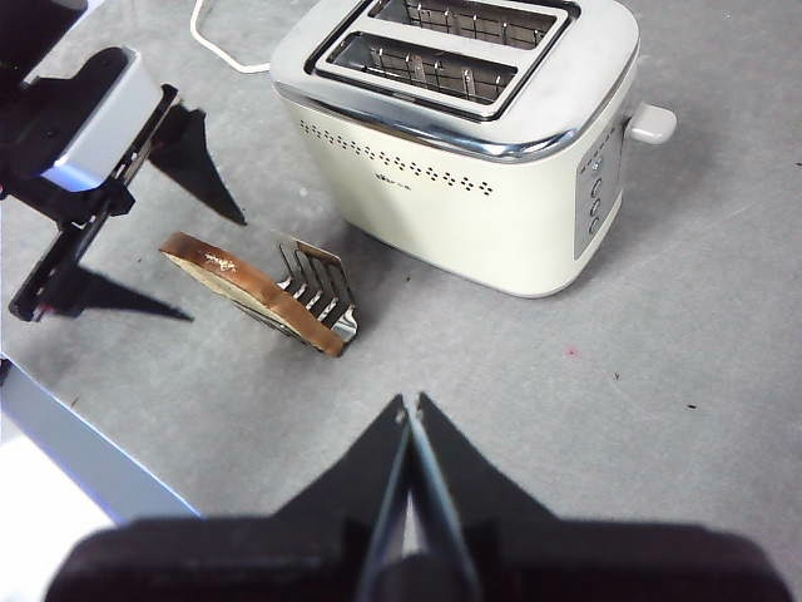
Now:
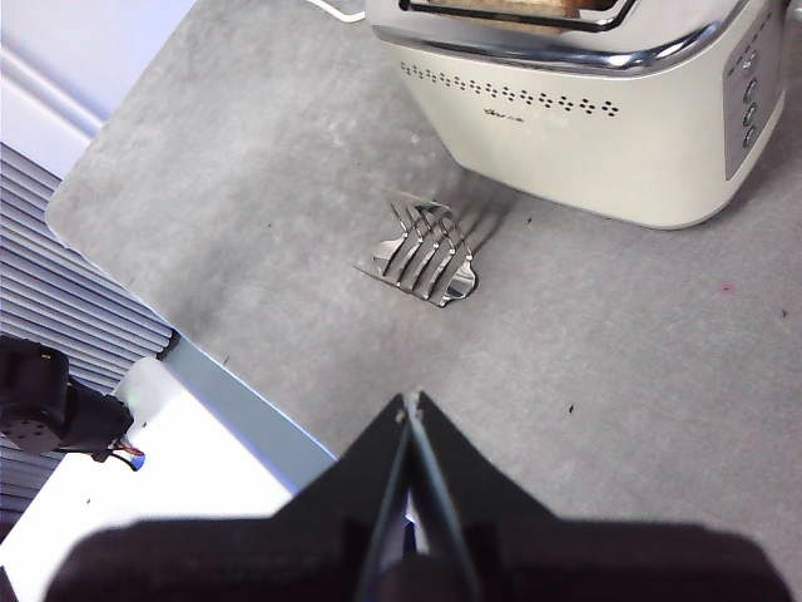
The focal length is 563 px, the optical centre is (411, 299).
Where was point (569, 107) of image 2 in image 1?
[452, 182]
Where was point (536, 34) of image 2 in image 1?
[428, 115]
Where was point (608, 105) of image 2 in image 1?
[484, 186]
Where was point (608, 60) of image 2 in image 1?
[486, 148]
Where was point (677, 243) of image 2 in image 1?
[533, 310]
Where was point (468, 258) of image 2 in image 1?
[351, 307]
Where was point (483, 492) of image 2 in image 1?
on the gripper
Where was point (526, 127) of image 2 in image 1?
[413, 195]
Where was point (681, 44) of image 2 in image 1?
[545, 143]
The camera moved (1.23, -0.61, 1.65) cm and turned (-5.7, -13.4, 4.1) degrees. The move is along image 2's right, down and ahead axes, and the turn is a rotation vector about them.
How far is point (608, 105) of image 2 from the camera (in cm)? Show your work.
In image 1: (484, 186)
Lens distortion: small
Without the rotation = (484, 186) rotated by (5.7, 13.4, -4.1) degrees = (617, 107)
Parallax in x = 617 - 608 = 9 px, too small to triangulate
Estimated depth ≈ 30.8 cm
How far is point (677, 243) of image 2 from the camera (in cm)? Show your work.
In image 1: (533, 310)
Lens distortion: small
Without the rotation = (533, 310) rotated by (5.7, 13.4, -4.1) degrees = (680, 238)
Parallax in y = 238 - 243 = -5 px, too small to triangulate
Estimated depth ≈ 41.2 cm
